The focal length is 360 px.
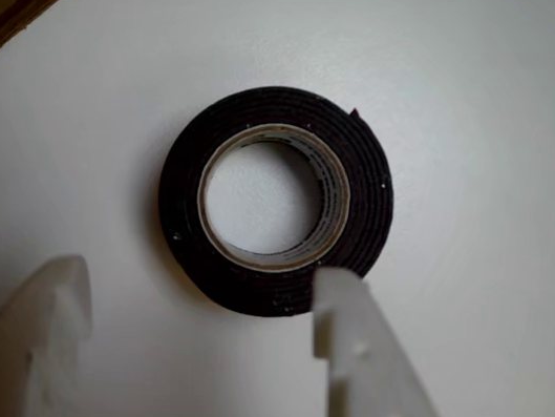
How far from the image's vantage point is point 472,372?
7.46 inches

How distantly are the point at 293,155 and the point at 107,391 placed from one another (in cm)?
14.3

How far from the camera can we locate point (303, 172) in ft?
0.60

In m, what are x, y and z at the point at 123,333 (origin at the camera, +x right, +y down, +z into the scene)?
(-0.072, 0.059, 0.169)

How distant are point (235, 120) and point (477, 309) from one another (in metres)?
0.16

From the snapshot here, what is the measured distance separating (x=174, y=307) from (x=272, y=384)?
0.06 meters

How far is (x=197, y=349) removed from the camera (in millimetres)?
173

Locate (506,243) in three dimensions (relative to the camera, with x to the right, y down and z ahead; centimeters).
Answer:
(12.2, 1.9, 19.4)

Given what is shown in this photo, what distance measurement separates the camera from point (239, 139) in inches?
6.24

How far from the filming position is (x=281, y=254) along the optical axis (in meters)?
0.17

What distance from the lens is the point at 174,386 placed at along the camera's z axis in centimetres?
17.1

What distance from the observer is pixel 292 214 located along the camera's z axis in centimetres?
18.1

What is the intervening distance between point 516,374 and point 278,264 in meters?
0.15

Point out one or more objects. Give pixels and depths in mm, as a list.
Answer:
- roll (180, 200): 153 mm

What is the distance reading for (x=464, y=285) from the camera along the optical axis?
0.19 metres
